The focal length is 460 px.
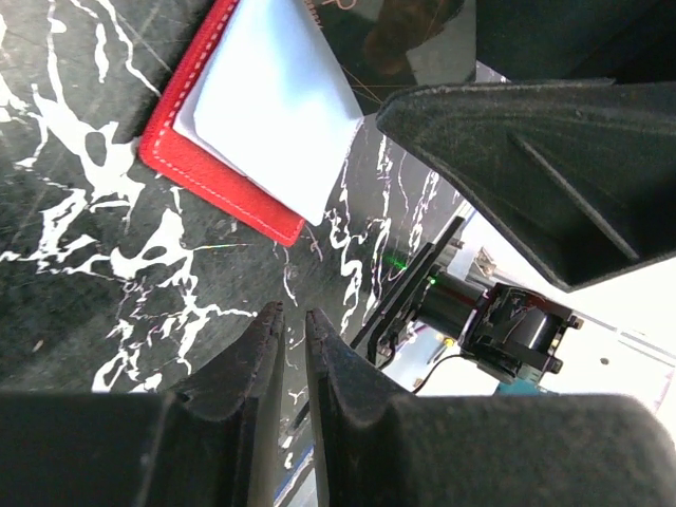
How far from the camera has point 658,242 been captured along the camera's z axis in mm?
128

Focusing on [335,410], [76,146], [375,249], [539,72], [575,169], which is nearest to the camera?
[335,410]

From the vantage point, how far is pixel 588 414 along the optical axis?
0.114ft

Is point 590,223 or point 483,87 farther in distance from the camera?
point 590,223

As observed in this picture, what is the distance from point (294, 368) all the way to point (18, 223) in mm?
221

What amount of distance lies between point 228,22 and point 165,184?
0.05 metres

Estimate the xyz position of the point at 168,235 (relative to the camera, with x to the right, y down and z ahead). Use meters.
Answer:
(-0.056, -0.006, 0.147)

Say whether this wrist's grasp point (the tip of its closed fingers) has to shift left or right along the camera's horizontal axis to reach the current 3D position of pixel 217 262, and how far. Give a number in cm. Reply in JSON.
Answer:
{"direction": "left", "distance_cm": 3.3}

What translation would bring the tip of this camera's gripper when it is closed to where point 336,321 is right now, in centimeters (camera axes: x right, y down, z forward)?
(1.3, 3.0, 18.3)

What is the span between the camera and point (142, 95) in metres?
0.12

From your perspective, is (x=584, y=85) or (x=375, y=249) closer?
(x=584, y=85)

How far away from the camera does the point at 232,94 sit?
128mm

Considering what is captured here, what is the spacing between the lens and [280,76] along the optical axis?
0.14 meters

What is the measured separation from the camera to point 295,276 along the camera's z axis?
9.57 inches

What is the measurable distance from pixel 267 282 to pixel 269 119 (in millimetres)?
94

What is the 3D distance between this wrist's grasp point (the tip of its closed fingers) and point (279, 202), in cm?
5.4

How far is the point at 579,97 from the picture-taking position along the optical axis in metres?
0.11

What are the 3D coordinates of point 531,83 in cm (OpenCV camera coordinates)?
(4.9, -4.3, 12.0)

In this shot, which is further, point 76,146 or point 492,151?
point 492,151

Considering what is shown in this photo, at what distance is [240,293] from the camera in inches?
7.92

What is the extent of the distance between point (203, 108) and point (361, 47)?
0.07 m

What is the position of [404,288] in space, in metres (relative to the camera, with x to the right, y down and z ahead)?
(0.064, 0.035, 0.461)

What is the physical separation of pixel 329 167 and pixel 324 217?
0.05 meters

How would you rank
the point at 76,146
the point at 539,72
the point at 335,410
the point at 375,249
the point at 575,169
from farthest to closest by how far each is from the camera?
1. the point at 375,249
2. the point at 539,72
3. the point at 575,169
4. the point at 76,146
5. the point at 335,410

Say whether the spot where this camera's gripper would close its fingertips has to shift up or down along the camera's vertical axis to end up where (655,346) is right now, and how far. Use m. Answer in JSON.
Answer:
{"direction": "down", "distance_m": 0.125}

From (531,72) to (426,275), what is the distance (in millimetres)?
329

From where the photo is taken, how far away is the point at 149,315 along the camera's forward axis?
0.508ft
